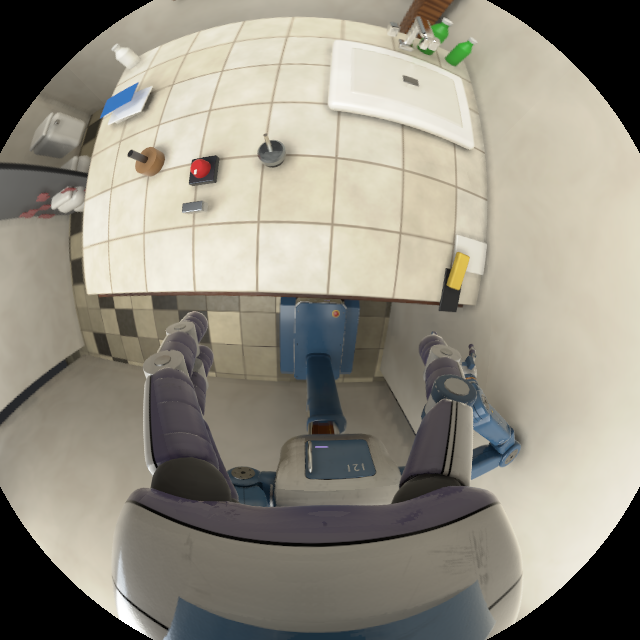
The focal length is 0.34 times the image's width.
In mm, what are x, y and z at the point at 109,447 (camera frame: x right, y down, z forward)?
(-1353, 819, 742)

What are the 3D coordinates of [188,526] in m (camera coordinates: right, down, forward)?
(-0.020, 0.031, 0.018)

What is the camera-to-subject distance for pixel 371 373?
1.827m

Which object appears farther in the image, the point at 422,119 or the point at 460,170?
the point at 460,170

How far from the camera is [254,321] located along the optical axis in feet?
5.247

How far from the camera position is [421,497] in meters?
0.032

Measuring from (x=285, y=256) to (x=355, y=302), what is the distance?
0.875 m

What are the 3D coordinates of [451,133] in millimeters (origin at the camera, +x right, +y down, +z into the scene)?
(457, -648, 455)

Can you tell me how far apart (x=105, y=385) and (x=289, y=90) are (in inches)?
97.29

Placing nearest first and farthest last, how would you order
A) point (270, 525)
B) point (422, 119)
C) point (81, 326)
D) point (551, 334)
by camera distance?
point (270, 525) < point (551, 334) < point (422, 119) < point (81, 326)

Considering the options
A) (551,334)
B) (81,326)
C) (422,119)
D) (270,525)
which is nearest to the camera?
(270,525)

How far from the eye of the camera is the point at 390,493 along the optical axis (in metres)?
0.343

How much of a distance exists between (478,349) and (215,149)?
1.184 m

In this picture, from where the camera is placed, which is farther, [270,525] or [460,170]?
[460,170]

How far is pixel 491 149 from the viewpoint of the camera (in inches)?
18.46

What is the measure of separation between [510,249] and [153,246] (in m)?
1.232

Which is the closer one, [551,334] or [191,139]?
[551,334]

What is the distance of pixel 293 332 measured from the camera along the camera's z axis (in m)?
1.435

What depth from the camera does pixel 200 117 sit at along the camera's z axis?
0.428 metres

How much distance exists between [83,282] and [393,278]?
286.6 centimetres

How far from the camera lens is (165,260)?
59.0 cm

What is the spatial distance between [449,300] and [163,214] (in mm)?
1052

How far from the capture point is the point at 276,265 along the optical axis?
63.1 cm
